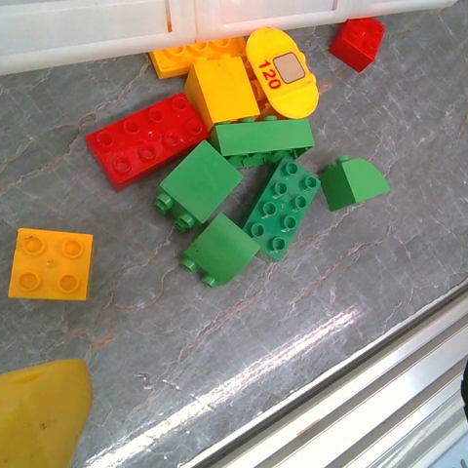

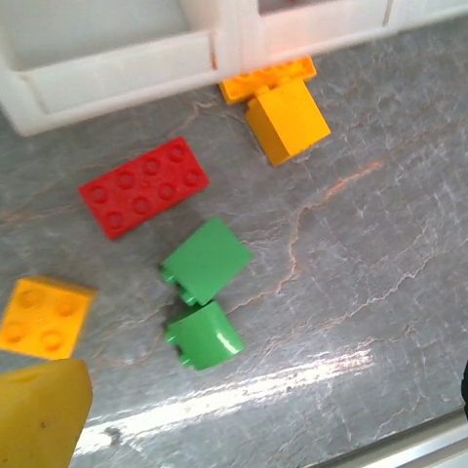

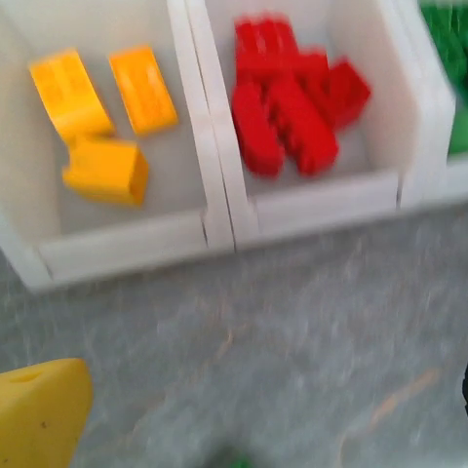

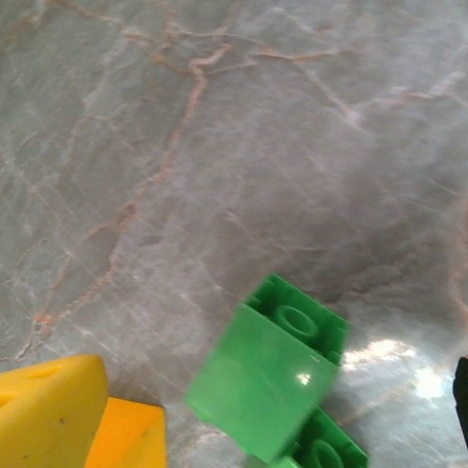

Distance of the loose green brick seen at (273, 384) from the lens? 10.4 cm
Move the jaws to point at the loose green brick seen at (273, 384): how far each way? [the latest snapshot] 0.0 cm right and 1.0 cm down
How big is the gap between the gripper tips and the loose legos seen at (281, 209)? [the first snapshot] 16.1 cm
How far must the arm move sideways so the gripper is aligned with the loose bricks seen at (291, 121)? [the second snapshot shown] 1.0 cm right
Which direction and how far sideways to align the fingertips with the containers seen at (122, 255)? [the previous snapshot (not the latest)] 8.7 cm left
